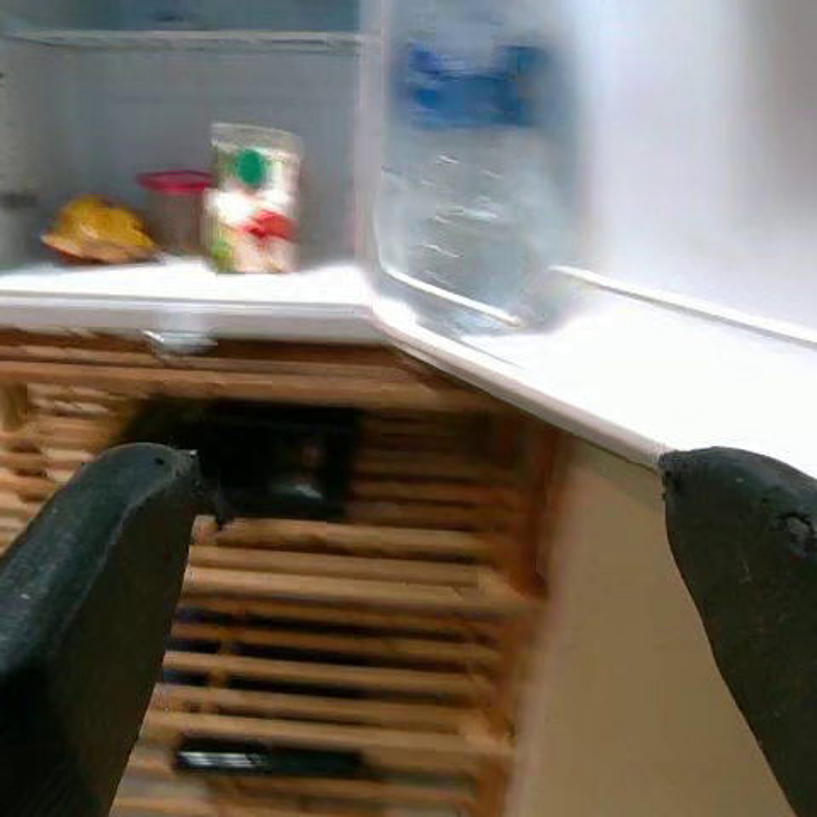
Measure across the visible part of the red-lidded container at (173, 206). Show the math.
Real span ≈ 7.5 cm
Edges: (173, 171), (173, 252)
Span in pixels = 252 - 171 = 81 px
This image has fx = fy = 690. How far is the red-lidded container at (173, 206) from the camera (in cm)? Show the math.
Distance from the camera = focal length · real span / span in pixels = 690 · 7.5 / 81 = 63.9 cm
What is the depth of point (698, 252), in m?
0.28
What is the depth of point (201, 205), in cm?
61.0
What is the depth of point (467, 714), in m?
0.71
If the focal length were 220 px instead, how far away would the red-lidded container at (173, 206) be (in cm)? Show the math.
Distance from the camera = focal length · real span / span in pixels = 220 · 7.5 / 81 = 20.4 cm
